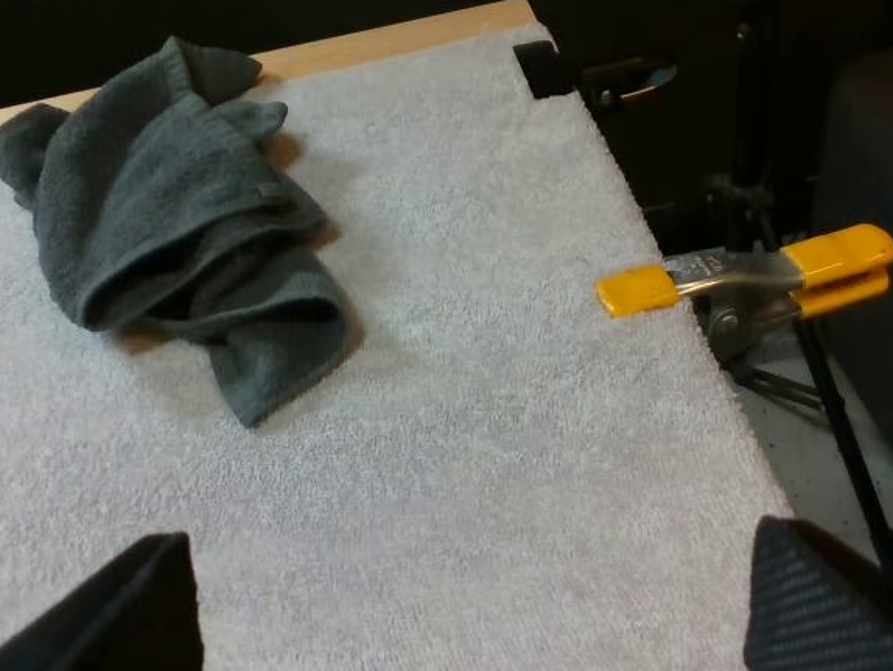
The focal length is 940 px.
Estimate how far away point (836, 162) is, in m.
1.033
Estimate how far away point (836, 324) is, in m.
1.136
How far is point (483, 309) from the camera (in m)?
0.463
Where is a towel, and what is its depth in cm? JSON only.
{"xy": [171, 231], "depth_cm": 47.0}
